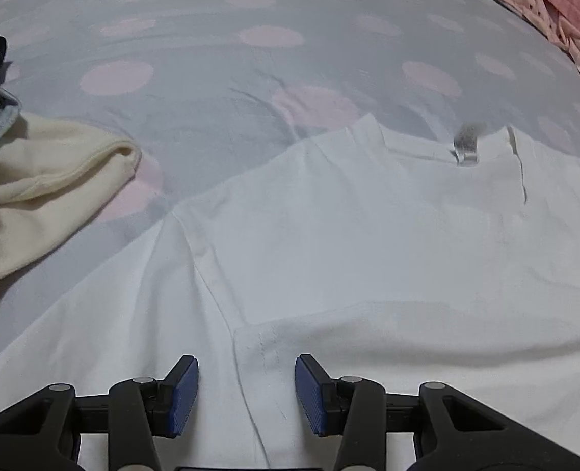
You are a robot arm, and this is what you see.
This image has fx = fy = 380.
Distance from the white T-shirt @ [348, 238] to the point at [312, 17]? About 0.364m
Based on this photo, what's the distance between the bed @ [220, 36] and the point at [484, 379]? About 0.399m
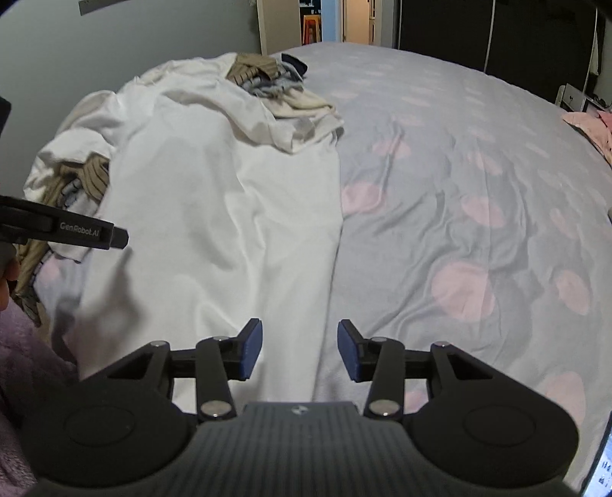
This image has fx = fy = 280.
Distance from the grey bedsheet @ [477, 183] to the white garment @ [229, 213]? About 0.329m
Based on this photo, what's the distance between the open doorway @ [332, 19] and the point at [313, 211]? About 3.446m
